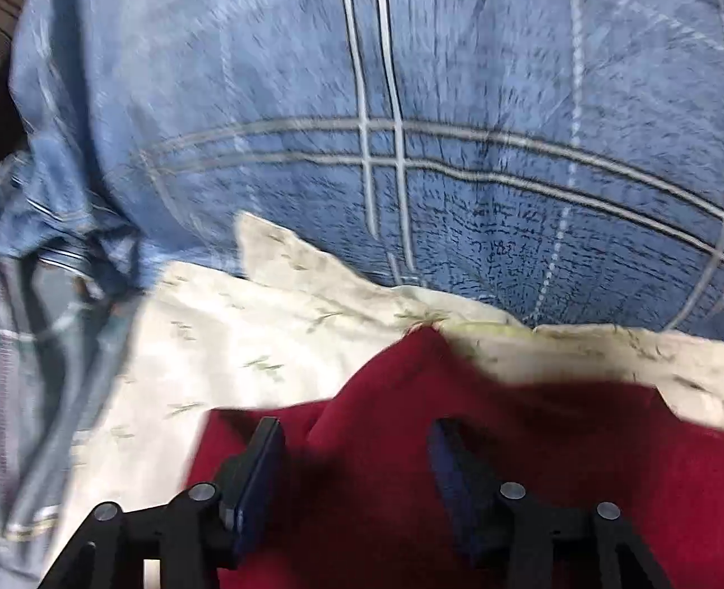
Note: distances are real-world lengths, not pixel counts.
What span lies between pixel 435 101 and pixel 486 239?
58 mm

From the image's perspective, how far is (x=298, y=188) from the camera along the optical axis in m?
0.154

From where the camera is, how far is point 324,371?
0.154m

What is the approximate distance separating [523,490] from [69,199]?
36.4cm

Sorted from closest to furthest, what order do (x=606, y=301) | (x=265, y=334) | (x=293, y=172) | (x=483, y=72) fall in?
(x=483, y=72) → (x=606, y=301) → (x=293, y=172) → (x=265, y=334)

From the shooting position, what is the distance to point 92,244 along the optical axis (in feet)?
0.789

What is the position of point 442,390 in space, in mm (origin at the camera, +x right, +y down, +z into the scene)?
(30, 35, 121)

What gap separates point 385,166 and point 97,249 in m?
0.274

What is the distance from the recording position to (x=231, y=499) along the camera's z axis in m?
0.065

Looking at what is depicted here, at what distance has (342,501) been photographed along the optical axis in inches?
3.86

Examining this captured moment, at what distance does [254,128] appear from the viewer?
0.145 meters

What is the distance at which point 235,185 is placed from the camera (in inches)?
6.55

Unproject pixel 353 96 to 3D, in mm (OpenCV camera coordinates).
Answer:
(-3, -79, 121)

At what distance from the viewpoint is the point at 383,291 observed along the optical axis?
6.07 inches

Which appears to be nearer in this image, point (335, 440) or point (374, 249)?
point (335, 440)

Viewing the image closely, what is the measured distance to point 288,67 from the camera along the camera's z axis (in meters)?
0.123

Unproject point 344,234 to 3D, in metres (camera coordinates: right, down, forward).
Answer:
(-0.008, -0.028, 0.159)

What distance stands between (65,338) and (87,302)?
0.130 feet

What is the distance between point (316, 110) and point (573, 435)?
0.160 meters

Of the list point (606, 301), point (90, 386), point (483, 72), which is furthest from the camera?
point (90, 386)

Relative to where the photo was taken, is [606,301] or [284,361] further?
[284,361]

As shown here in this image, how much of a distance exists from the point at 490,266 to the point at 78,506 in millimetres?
257

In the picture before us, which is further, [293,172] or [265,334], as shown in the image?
[265,334]
